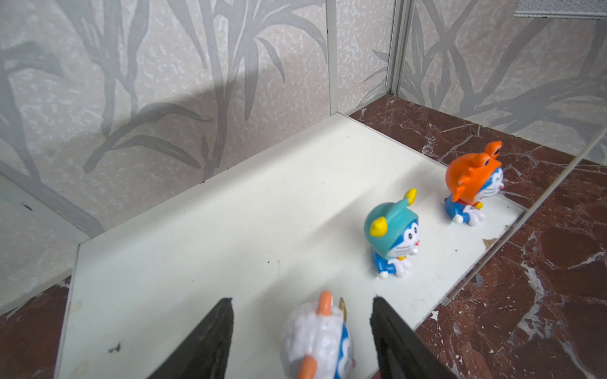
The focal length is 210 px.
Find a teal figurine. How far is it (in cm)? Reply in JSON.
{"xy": [392, 236], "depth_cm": 10.4}
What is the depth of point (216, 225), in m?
0.176
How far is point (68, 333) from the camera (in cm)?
13.5
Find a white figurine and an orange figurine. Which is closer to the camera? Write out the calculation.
White figurine: pixel (315, 338), depth ≈ 7.7 cm
Orange figurine: pixel (473, 183), depth ≈ 12.2 cm
Comparison: 7.7 < 12.2
Closer: white figurine
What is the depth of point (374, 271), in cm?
13.4
